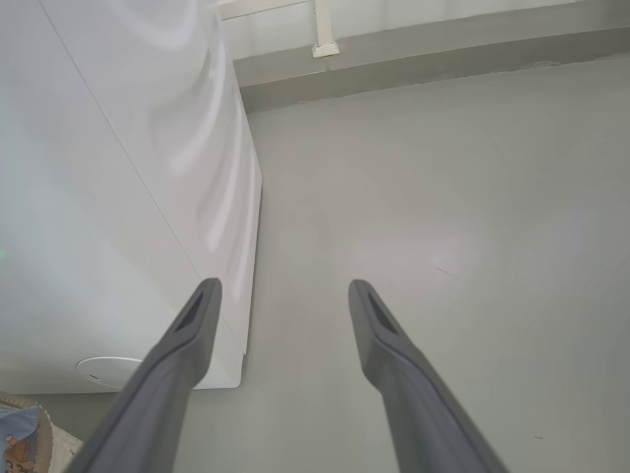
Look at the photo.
Identify whichever of the surface at (543, 185) and the surface at (437, 303) lies farther from the camera.
Answer:
The surface at (543, 185).
What's the z-distance of the surface at (1, 34) from the camera? (in millimetres)
Answer:
About 104 millimeters.
What's the as-the-crow-flies distance from the surface at (437, 303) to the surface at (1, 34)? (in millimetres)
Answer:
Approximately 468 millimeters.
what is distance of the surface at (475, 234) to the camera
(in millimetres)
Answer:
Depth: 518 millimeters.
between the surface at (264, 320) and the surface at (472, 160) which is further from camera
Answer:
The surface at (472, 160) is the farther one.
What's the distance to the surface at (206, 295) from the camera position? (in millimetres)
Answer:
It's roughly 89 millimeters from the lens.
